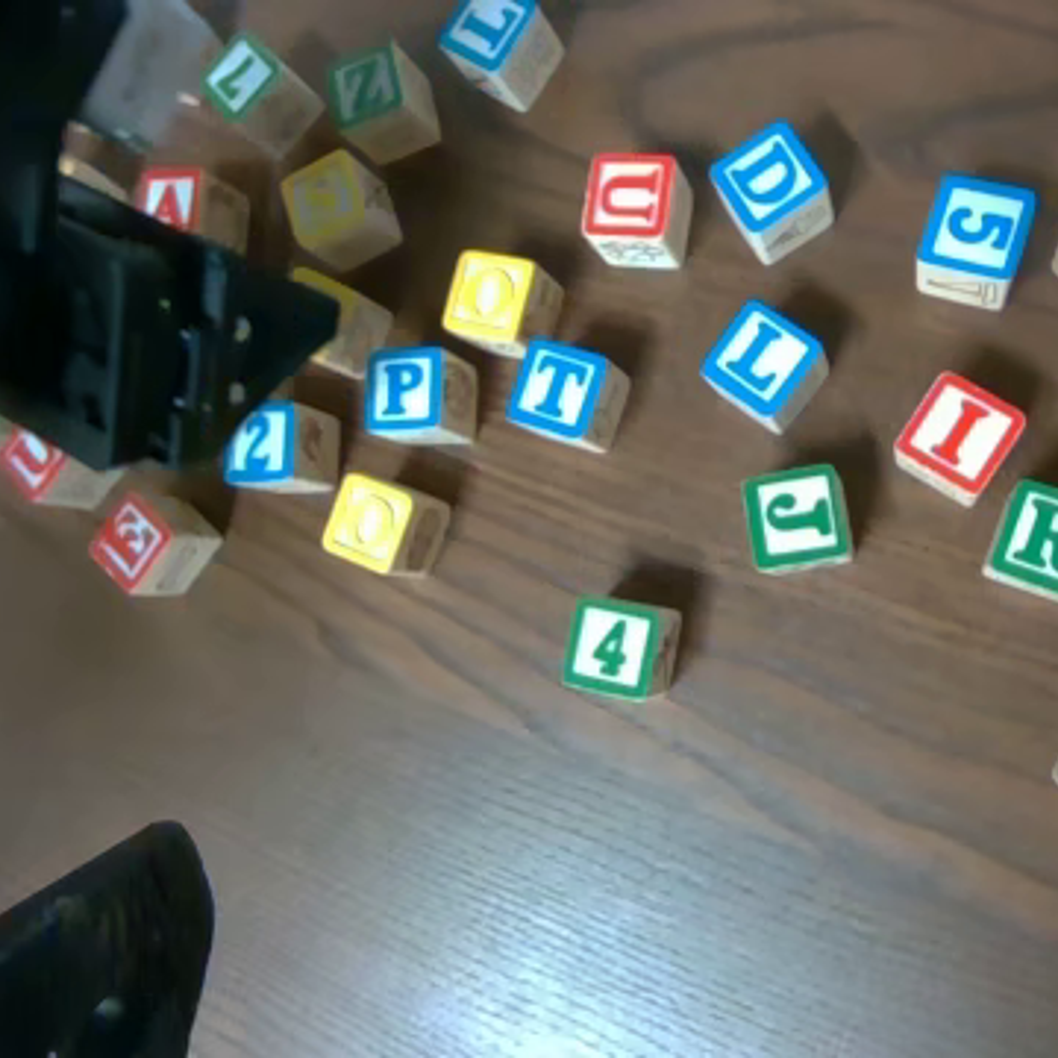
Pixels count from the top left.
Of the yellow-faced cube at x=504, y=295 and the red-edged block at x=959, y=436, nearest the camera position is the red-edged block.
